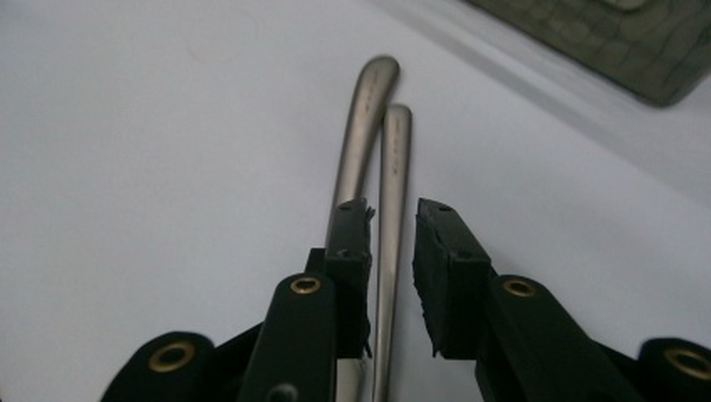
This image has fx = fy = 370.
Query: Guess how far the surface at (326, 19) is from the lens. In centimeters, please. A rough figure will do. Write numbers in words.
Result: twenty centimetres
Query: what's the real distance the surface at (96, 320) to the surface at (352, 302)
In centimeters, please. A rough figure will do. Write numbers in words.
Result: twelve centimetres
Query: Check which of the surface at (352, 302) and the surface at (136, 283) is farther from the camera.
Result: the surface at (136, 283)
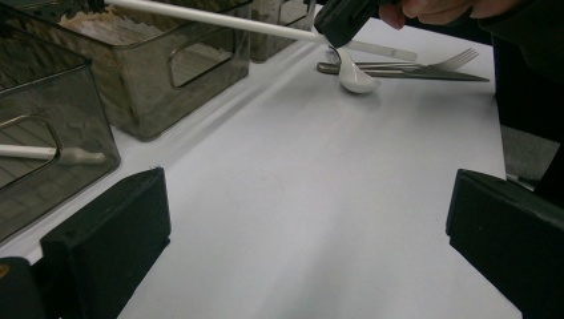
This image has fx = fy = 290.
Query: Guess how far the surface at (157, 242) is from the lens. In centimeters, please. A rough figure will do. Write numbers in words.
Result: eight centimetres
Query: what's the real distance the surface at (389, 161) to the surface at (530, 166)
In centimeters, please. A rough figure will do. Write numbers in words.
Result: one hundred thirty-five centimetres
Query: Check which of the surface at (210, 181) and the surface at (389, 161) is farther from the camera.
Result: the surface at (389, 161)
